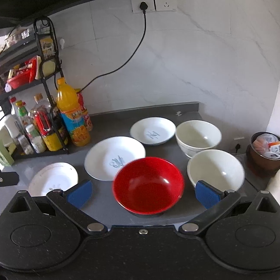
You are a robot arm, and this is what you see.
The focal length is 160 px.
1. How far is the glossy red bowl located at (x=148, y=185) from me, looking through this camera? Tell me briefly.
I'd say 428 mm.
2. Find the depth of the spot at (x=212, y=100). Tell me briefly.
I'd say 724 mm.
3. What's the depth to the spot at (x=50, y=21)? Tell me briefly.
I'd say 415 mm.
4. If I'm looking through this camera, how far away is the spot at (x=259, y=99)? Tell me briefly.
Estimated at 712 mm.
